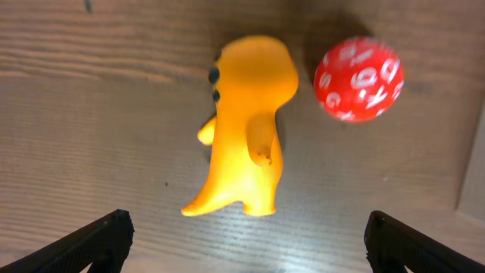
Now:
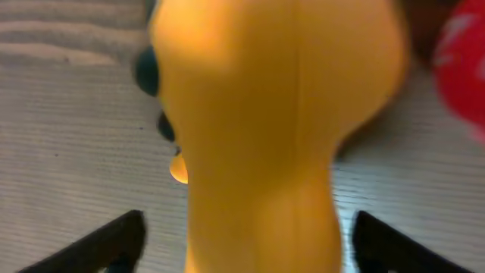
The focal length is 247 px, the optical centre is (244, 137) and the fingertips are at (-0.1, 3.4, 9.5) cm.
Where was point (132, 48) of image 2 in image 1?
[185, 75]
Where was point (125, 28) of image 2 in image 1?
[183, 66]
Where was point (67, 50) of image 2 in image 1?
[148, 74]
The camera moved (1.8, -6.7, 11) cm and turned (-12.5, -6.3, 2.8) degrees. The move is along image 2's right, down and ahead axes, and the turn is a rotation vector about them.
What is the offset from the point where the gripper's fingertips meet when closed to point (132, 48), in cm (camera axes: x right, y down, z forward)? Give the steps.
Same point in image 1: (185, 75)
Lens distortion: small
Corrected for the turn = (185, 75) rotated by (12.5, 6.3, -2.8) degrees = (205, 18)
Disparity in x = 205 − 132 = 73 px
Pixels from centre = 205 − 244 = -39 px
Depth = (focal length × move right − pixels from centre × move ahead) / disparity = (247 × 1.8 − (-39) × 11) / 73 = (444.6 − (-429)) / 73 = 873.6 / 73 = 12.0 cm
Right of the camera = (x − centre x) × depth / focal length = (132 − 244) × 12.0 / 247 = -5.4 cm
Down from the camera = (y − centre y) × depth / focal length = (48 − 137) × 12.0 / 247 = -4.3 cm
From the fingertips = (right, down, depth) − fingertips = (-5.4, -4.3, 12.0) − (-0.1, 3.4, 9.5) = (-5.3, -7.7, 2.5) cm
Between the fingers? no
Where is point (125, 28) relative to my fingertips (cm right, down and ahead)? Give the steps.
Same point in image 1: (183, 66)
Lens distortion: small
Corrected for the turn = (183, 66) rotated by (12.5, 6.3, -2.8) degrees = (202, 8)
Disparity in x = 202 − 125 = 77 px
Pixels from centre = 202 − 244 = -42 px
Depth = (focal length × move right − pixels from centre × move ahead) / disparity = (247 × 1.8 − (-42) × 11) / 77 = (444.6 − (-462)) / 77 = 906.6 / 77 = 11.8 cm
Right of the camera = (x − centre x) × depth / focal length = (125 − 244) × 11.8 / 247 = -5.7 cm
Down from the camera = (y − centre y) × depth / focal length = (28 − 137) × 11.8 / 247 = -5.2 cm
From the fingertips = (right, down, depth) − fingertips = (-5.7, -5.2, 11.8) − (-0.1, 3.4, 9.5) = (-5.6, -8.6, 2.3) cm
Between the fingers? no
